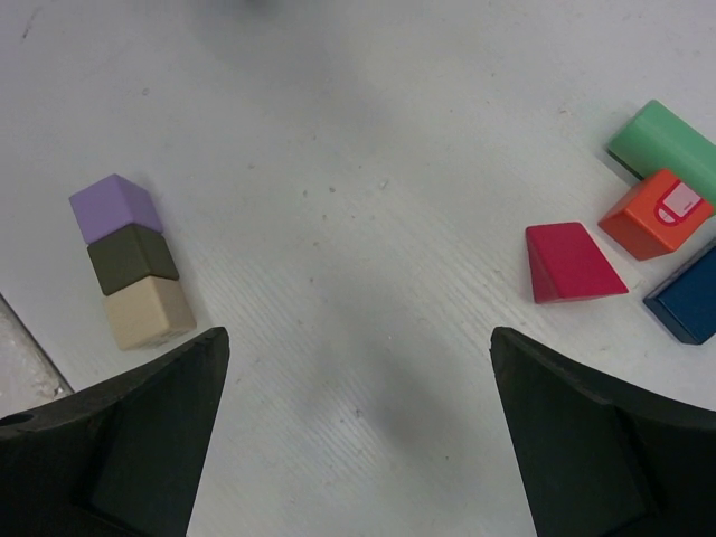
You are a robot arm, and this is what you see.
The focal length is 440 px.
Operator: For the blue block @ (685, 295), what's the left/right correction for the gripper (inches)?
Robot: 6.0 right
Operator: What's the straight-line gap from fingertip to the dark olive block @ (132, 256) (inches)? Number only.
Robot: 5.6
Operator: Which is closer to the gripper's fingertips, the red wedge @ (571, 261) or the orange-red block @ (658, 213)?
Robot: red wedge
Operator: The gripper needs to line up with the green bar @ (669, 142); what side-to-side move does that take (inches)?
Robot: 5.6 right
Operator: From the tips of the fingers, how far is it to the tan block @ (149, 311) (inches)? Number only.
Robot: 5.0
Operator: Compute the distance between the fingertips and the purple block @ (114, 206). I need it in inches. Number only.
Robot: 6.4
